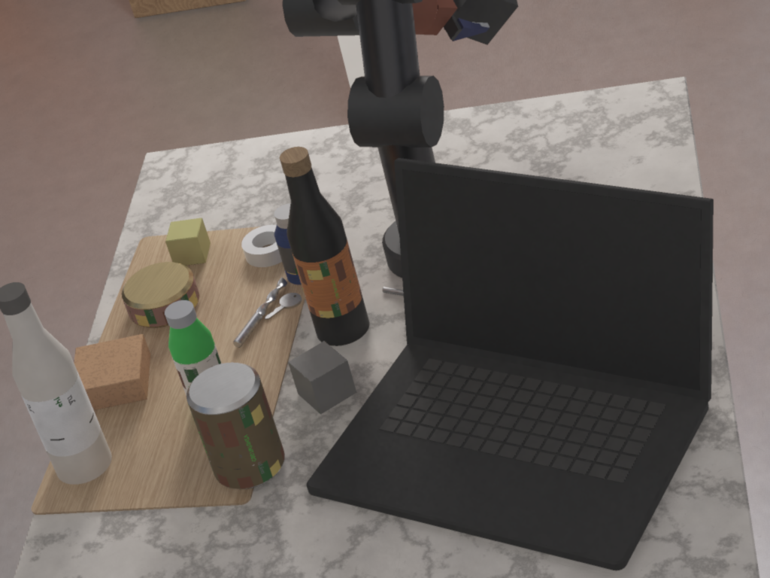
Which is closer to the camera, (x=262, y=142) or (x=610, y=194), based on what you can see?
(x=610, y=194)

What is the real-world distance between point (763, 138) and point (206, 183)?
1.76m

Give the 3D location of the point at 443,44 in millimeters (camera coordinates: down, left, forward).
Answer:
(-601, -143, 4164)

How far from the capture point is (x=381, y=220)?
2.01 meters

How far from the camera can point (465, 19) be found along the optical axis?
80.77 inches

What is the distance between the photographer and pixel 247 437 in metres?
1.64

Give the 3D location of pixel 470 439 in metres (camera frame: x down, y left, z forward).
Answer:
(0.147, -0.084, 1.659)

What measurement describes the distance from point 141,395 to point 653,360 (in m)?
0.55

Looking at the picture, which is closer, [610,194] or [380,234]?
[610,194]

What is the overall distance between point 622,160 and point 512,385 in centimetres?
41.5

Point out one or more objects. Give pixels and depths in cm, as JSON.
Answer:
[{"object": "bottle", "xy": [53, 393], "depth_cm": 167.0}]

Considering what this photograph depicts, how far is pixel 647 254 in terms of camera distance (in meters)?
1.61

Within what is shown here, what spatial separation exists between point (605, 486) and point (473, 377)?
0.22 metres

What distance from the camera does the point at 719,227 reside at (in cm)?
336.3

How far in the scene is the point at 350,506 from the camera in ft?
5.37

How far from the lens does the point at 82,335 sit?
3.52 metres

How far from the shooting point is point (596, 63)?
3.95m

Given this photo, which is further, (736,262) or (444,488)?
(736,262)
